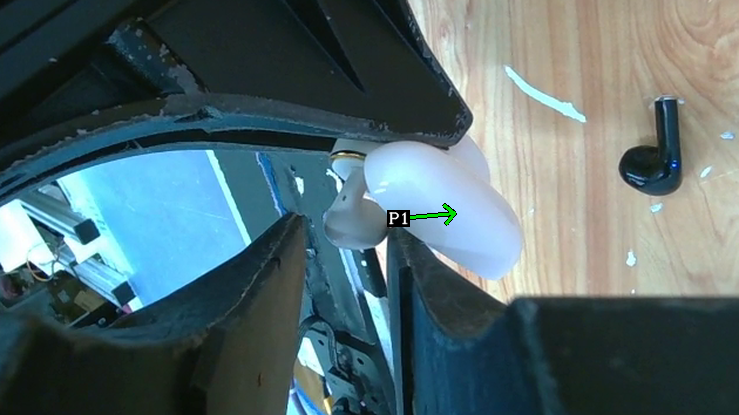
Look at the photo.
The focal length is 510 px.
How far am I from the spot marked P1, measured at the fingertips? I'd put it at 0.04 m.
